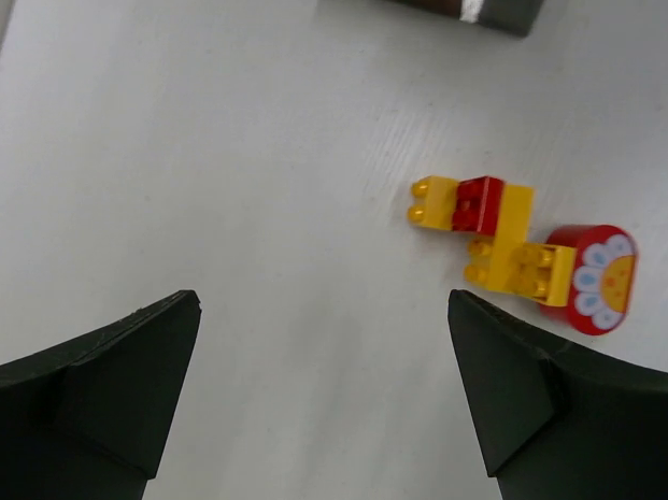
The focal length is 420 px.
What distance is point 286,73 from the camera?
12.35 inches

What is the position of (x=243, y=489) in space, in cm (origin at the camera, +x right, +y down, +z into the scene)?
(-7.2, 19.0, 33.0)

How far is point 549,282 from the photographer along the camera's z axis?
0.218m

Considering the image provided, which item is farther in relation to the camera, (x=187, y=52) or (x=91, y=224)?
(x=91, y=224)

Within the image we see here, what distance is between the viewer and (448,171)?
11.24 inches

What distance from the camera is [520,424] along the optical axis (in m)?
0.092

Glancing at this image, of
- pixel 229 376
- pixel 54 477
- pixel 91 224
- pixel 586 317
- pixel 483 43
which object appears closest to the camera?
pixel 54 477

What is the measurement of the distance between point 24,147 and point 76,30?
114 millimetres

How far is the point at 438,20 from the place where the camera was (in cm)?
28.5

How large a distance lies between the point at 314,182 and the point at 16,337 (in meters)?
0.317

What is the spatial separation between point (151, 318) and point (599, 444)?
0.346 ft

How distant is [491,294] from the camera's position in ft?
0.919

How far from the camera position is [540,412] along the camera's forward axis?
82 mm

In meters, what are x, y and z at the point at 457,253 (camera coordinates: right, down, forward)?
(0.084, 0.002, 0.285)

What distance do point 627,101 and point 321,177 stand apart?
0.202 meters

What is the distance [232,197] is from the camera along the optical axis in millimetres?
326

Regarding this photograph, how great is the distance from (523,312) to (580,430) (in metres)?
0.223

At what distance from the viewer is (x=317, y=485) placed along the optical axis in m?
0.314

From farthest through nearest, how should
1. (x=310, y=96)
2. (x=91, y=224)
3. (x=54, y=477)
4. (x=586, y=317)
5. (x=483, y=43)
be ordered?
(x=91, y=224), (x=310, y=96), (x=483, y=43), (x=586, y=317), (x=54, y=477)

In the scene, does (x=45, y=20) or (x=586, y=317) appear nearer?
(x=586, y=317)

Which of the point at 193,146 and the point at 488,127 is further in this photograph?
the point at 193,146

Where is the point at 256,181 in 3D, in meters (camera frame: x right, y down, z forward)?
(-0.059, -0.052, 0.321)

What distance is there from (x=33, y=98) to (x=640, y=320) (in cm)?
50.6
